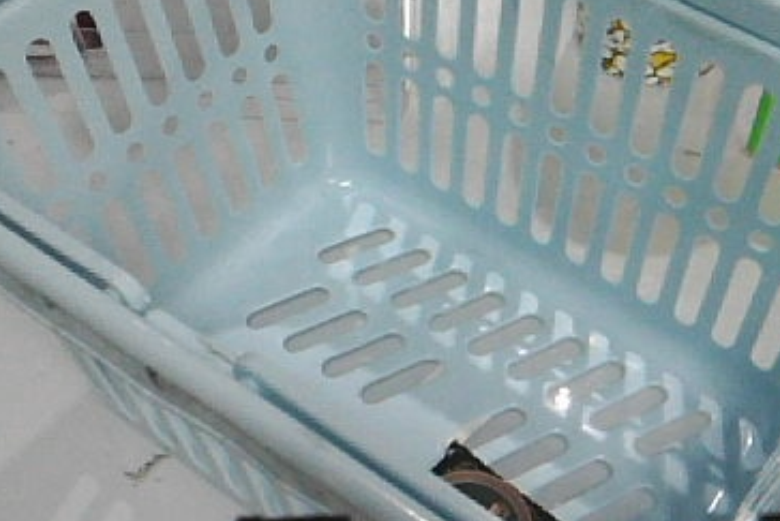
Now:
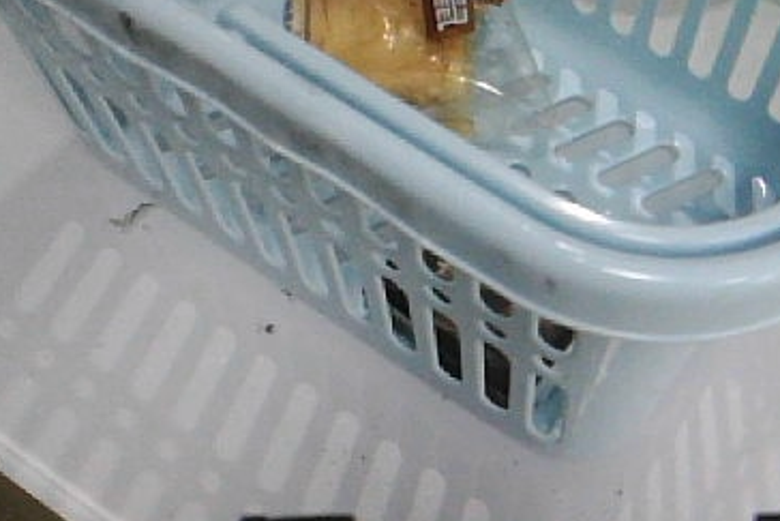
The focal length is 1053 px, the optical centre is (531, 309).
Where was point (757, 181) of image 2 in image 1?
[743, 421]
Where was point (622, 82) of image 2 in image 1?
[613, 323]
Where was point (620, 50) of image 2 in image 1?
[610, 295]
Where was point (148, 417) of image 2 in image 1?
out of view
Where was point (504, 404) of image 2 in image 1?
out of view
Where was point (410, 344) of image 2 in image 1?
out of view
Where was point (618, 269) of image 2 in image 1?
out of view
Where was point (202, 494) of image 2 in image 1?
out of view
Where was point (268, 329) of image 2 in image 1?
out of view
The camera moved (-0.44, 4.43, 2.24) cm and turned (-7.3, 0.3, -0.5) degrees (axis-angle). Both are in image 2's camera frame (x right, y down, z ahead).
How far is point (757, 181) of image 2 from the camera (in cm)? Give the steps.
Same point in image 1: (743, 421)
Lens distortion: small
Without the rotation = (743, 421) rotated by (7.3, -0.3, 0.5) degrees = (736, 288)
Shift in y = 288 - 181 = 107 px
Pixels from centre = 288 - 309 = -21 px
Depth = (focal length * move down - pixels from centre * move ahead) / shift = (1053 * 4.43 - (-21) * 2.24) / 107 = (4664.79 - (-47.04)) / 107 = 4711.83 / 107 = 44.0 cm
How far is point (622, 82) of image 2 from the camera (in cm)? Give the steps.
Same point in image 1: (613, 323)
Lens distortion: small
Without the rotation = (613, 323) rotated by (7.3, -0.3, 0.5) degrees = (608, 189)
Shift in y = 189 - 82 = 107 px
Pixels from centre = 189 - 309 = -120 px
Depth = (focal length * move down - pixels from centre * move ahead) / shift = (1053 * 4.43 - (-120) * 2.24) / 107 = (4664.79 - (-268.8)) / 107 = 4933.59 / 107 = 46.1 cm
